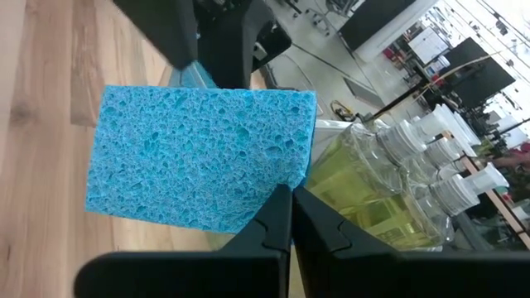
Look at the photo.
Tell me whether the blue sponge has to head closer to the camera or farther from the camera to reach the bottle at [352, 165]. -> Farther
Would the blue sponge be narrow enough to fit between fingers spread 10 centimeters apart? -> Yes
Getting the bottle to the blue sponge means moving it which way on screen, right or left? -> Left
